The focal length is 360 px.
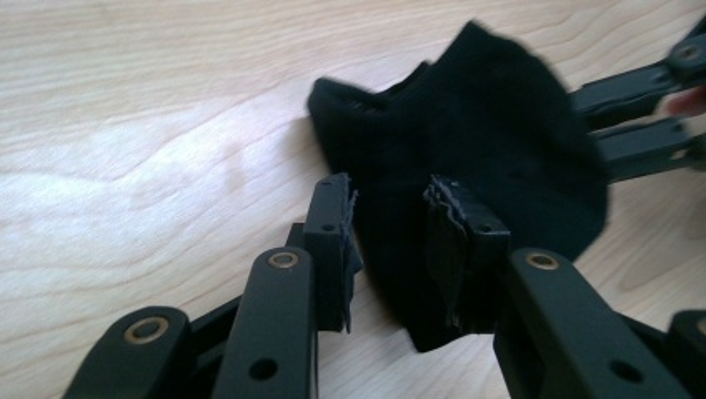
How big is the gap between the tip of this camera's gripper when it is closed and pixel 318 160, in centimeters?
2.6

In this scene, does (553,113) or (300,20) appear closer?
(553,113)

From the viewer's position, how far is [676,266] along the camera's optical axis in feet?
0.591

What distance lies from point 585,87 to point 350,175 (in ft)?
0.257

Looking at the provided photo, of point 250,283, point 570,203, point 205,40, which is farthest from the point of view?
point 205,40

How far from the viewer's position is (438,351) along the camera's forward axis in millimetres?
128

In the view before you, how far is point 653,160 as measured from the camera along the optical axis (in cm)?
11.8

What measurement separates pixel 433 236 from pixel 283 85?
2.92 inches

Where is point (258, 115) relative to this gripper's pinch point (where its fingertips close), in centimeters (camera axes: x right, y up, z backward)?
(-3.6, 2.4, -1.3)

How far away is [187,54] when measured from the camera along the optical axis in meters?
0.116

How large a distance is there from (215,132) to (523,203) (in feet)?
0.311

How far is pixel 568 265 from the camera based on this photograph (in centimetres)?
6.9

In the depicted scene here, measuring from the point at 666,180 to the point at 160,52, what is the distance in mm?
242

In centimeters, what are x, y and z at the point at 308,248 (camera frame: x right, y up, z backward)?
(-0.9, -1.0, -7.5)

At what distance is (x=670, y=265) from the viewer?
0.586ft

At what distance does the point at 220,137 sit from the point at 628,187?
19.1cm

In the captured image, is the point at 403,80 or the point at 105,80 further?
the point at 403,80

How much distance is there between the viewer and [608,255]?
16.5cm

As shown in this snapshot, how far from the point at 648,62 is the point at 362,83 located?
0.180m

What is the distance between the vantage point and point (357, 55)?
138mm

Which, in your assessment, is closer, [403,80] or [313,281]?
[313,281]

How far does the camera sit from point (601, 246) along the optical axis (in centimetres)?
16.5

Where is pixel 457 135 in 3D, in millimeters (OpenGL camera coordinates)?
(28, 17, -97)

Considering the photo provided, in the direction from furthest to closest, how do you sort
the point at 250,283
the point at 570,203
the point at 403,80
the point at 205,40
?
the point at 403,80
the point at 205,40
the point at 570,203
the point at 250,283

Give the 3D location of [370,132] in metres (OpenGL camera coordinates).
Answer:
(0.005, 0.018, -0.096)

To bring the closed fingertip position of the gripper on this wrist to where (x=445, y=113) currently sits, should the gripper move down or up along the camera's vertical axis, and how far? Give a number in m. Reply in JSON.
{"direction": "up", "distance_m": 0.019}

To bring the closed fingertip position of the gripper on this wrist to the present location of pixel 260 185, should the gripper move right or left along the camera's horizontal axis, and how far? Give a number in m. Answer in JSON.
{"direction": "left", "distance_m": 0.035}
